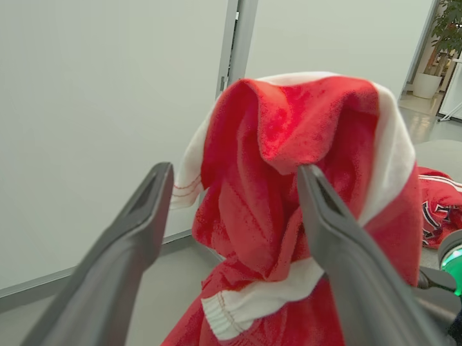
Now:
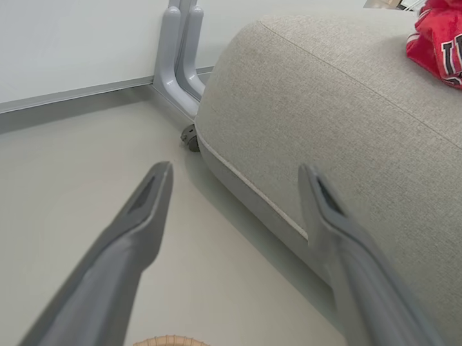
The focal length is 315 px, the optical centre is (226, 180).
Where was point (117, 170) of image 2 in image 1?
[166, 313]
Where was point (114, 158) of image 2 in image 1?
[164, 301]
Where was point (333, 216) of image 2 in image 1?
on the gripper
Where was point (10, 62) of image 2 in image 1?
[93, 234]
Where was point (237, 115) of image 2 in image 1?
hidden
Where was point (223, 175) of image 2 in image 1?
hidden
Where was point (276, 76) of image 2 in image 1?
hidden
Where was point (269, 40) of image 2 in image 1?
hidden
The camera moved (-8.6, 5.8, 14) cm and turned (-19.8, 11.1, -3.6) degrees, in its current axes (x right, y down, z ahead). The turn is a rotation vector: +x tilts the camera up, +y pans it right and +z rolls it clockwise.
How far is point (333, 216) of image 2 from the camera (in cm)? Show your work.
Same point in image 1: it moves with the camera, so can't triangulate
Depth by eye ≈ 8.9 cm
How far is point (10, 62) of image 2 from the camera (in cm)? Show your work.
Same point in image 1: (93, 234)
Lens distortion: too large to triangulate
Depth by eye ≈ 50.8 cm
